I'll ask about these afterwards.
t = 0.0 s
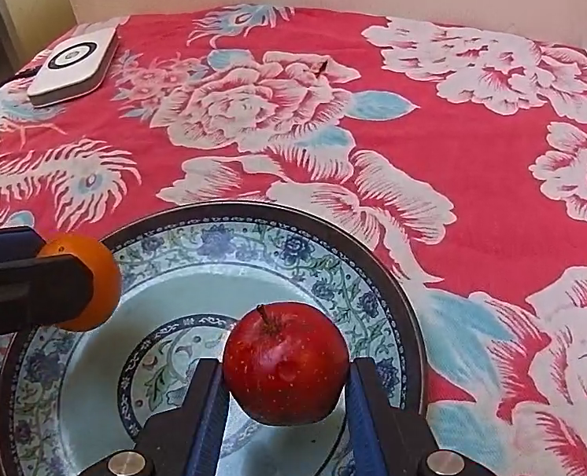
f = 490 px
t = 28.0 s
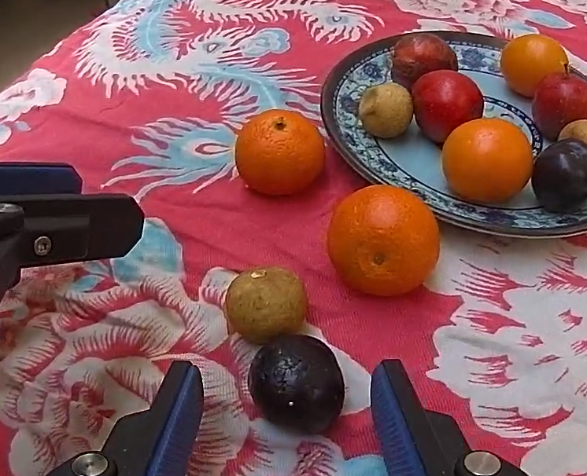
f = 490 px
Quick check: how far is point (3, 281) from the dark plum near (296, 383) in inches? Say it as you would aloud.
Three inches.
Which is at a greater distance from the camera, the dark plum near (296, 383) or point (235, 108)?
Point (235, 108).
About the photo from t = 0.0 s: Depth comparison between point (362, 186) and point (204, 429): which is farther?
Point (362, 186).
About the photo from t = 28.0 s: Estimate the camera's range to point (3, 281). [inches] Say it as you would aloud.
Four inches.
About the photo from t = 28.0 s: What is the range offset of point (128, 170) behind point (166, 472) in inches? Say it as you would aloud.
Five inches.
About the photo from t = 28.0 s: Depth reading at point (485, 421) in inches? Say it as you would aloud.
Five inches.
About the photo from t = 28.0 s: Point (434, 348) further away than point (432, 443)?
Yes.
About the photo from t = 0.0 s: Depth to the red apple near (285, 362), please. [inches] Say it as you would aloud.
Four inches.
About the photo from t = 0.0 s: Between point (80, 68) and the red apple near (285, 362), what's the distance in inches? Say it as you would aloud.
Twelve inches.
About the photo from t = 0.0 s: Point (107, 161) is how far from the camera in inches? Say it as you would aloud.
Ten inches.
